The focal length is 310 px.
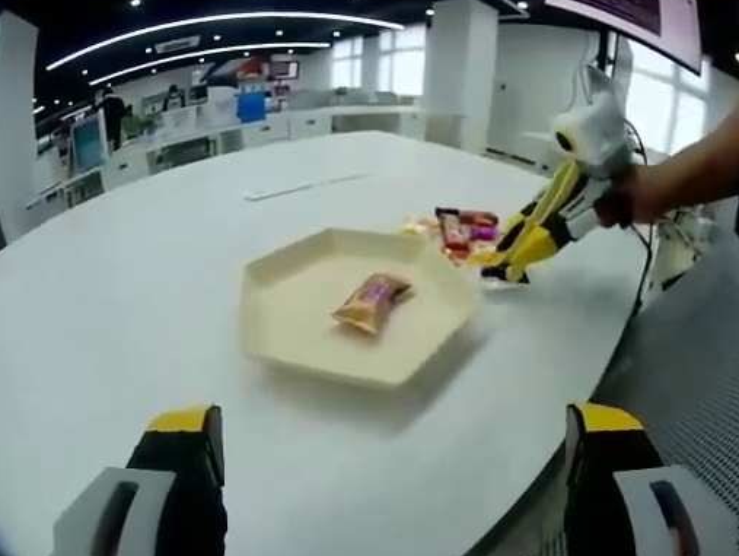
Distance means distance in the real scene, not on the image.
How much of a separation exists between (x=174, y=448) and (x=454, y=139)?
458.6cm

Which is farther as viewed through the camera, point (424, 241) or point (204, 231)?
point (204, 231)

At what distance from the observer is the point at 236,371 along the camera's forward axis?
0.732 ft

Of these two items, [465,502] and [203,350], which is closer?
[465,502]

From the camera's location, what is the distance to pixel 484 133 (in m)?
4.09

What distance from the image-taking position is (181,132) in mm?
1839

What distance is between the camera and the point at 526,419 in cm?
18.5

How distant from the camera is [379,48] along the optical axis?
4.95 m

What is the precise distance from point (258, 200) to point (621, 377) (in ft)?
1.99

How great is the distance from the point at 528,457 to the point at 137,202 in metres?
0.88

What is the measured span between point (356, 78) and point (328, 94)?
2.39 metres

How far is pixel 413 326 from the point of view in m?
0.27

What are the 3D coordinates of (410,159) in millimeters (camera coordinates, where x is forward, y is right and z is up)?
(814, 111, 330)

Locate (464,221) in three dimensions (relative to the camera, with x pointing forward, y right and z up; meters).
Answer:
(0.445, 0.142, 0.086)

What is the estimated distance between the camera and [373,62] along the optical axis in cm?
514.2

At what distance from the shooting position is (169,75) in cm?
463.0

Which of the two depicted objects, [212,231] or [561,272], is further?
[212,231]
